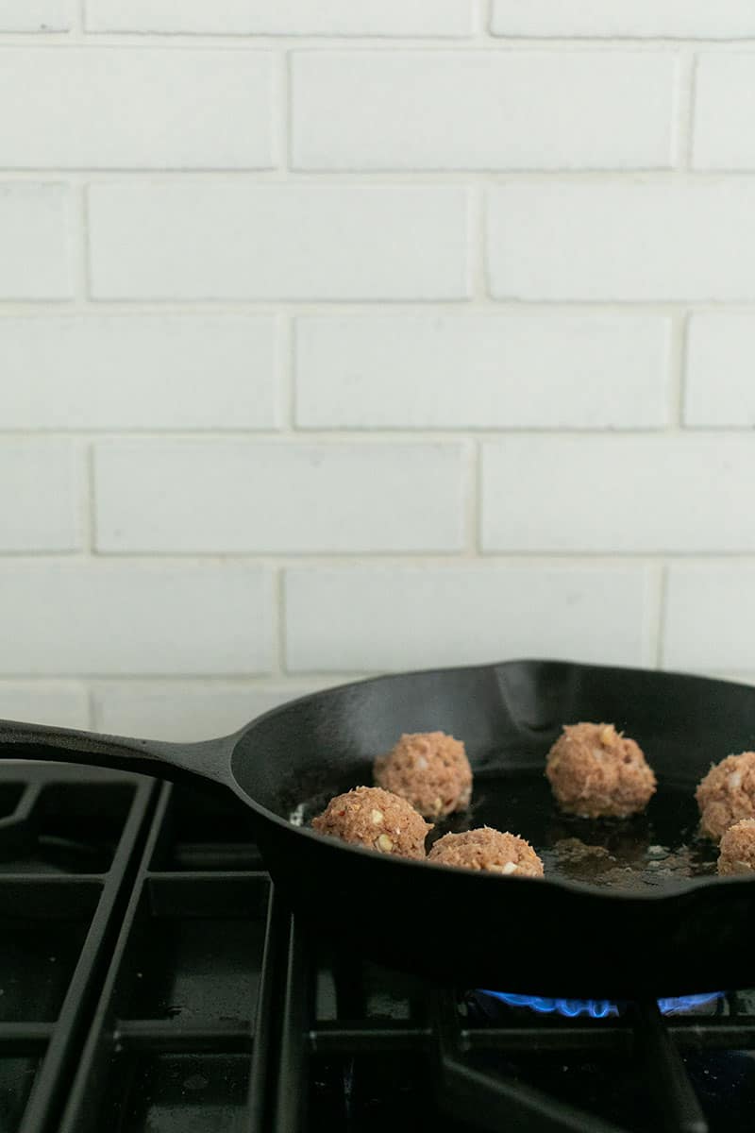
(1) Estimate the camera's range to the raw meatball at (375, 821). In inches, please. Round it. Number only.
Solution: 29
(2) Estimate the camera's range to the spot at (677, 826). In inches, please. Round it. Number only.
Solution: 32
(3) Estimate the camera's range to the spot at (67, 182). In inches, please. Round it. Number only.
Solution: 34
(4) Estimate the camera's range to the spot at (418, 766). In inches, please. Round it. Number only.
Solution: 32
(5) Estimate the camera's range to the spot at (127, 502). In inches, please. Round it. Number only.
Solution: 36
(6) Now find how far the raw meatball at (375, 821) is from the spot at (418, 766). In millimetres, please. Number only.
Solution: 82
